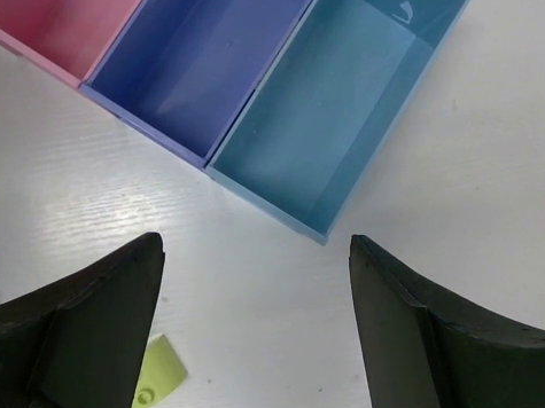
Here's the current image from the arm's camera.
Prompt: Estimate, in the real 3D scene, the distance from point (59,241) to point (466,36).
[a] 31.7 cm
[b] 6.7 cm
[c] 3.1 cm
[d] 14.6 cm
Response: a

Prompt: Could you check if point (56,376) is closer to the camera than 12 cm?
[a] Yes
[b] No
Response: a

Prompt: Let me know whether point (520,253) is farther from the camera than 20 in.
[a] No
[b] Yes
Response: a

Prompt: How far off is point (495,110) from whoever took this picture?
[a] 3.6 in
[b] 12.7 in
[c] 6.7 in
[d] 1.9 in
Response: b

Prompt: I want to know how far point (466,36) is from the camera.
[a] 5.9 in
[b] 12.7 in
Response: b

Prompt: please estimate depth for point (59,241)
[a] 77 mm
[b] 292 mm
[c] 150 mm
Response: b

